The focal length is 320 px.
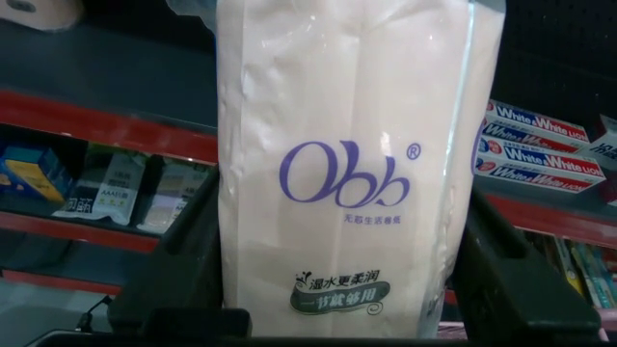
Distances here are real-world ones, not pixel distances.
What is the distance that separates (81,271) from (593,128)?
51.15 inches

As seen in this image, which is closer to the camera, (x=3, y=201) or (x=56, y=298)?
(x=3, y=201)

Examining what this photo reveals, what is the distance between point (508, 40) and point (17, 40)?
0.74 m

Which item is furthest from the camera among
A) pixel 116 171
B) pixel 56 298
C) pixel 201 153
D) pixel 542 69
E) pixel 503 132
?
pixel 56 298

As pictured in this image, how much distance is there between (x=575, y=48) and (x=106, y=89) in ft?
2.46

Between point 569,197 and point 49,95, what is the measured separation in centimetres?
69.7

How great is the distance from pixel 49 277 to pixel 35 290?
12.4 cm

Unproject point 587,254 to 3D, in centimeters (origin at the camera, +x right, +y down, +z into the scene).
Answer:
(83.8, 24.6, 93.7)

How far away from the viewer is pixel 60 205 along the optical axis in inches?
26.72

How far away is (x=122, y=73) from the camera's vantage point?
39.2 centimetres

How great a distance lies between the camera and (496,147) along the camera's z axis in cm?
41.5

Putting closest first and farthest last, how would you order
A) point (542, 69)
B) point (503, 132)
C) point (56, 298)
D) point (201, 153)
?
point (201, 153)
point (503, 132)
point (542, 69)
point (56, 298)

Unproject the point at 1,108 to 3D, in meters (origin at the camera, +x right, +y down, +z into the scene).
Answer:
(-0.347, -0.073, 0.352)

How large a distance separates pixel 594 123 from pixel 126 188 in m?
0.92

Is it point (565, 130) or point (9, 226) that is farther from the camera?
point (9, 226)

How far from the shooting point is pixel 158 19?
458mm

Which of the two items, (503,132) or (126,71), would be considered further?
(503,132)

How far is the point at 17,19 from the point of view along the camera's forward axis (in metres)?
0.39

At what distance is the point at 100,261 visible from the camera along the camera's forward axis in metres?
0.97

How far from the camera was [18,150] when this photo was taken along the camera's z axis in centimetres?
58.9

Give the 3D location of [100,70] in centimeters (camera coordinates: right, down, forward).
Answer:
(-25.8, -12.7, 38.7)

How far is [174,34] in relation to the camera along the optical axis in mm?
451

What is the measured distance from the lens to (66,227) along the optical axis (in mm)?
672
